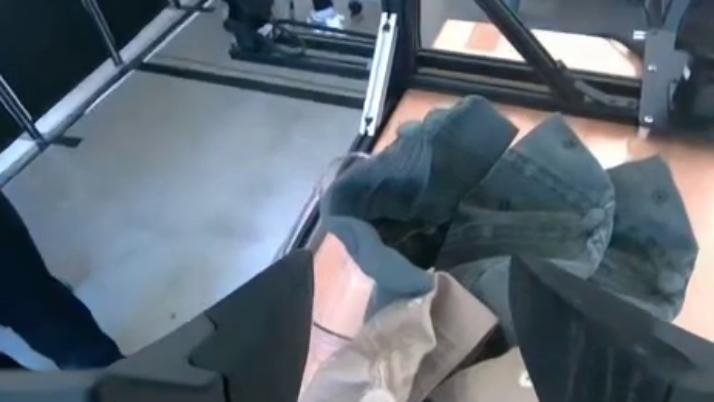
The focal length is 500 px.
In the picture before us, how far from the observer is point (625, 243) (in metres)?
0.338

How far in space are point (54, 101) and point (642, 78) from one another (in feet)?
7.210

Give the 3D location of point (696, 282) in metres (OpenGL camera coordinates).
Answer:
(0.316, -0.076, -0.464)

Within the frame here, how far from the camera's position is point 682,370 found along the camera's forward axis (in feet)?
0.197

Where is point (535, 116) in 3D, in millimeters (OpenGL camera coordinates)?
(227, 107, -641)

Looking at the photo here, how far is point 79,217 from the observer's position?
1.725m

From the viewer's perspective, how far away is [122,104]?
2167 mm

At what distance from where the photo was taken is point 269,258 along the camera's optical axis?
1519 mm

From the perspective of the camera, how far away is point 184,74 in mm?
2278

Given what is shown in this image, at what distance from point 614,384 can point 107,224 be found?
184.1cm

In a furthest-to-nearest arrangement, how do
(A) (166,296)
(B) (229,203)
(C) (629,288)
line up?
(B) (229,203)
(A) (166,296)
(C) (629,288)

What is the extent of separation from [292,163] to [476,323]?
1572mm

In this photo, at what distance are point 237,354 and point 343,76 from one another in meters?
0.701

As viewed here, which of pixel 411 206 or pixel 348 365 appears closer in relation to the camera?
pixel 348 365

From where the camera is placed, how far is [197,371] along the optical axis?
0.201ft

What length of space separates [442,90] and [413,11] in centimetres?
11.6

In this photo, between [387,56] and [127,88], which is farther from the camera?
[127,88]

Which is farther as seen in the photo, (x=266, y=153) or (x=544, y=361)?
(x=266, y=153)

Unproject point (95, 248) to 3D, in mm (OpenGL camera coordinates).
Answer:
(-844, -152, -1621)

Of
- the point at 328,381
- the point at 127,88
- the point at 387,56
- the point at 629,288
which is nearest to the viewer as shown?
the point at 328,381

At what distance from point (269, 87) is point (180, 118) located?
0.389m

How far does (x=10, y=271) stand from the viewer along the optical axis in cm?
82.9

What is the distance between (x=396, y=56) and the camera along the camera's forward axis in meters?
0.665
